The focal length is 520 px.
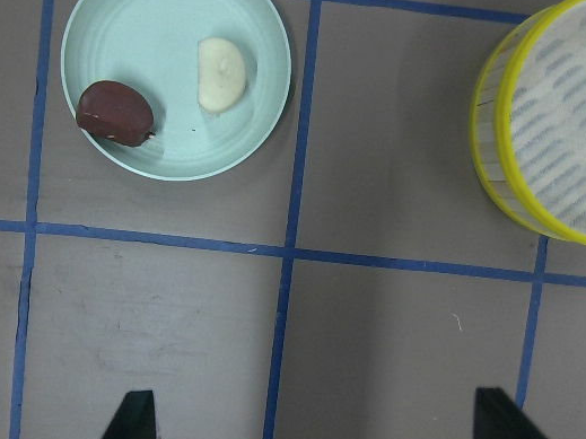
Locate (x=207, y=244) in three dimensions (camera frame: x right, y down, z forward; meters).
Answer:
(-0.080, 0.023, 0.486)

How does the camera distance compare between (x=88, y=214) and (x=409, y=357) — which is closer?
(x=88, y=214)

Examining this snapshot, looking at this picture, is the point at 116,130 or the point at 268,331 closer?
the point at 116,130

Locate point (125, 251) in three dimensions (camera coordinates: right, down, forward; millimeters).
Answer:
(-156, 30, 482)

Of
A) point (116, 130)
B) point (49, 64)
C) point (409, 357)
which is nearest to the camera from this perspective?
point (116, 130)

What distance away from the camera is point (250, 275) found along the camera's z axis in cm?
49.2

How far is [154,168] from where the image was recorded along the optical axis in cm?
46.5

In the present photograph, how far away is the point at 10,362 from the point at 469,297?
43.9 cm

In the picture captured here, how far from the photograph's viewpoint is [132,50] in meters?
0.465

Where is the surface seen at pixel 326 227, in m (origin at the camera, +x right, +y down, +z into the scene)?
(0.032, 0.007, 0.493)

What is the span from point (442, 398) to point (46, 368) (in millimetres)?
379

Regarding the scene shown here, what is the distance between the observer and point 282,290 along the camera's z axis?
0.495 m

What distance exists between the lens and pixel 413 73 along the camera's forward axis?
48.7 centimetres

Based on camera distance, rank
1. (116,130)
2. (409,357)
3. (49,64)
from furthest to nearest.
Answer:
(409,357), (49,64), (116,130)

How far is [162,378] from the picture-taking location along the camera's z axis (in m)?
0.494

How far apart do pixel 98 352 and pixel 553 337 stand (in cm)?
43.6

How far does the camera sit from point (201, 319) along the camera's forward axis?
492mm

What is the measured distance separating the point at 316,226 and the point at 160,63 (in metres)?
0.207

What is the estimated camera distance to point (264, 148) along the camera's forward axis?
483mm

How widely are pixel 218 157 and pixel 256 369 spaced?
0.671ft

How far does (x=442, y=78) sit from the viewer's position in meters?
0.489

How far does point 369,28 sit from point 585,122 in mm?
209

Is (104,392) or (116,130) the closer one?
(116,130)
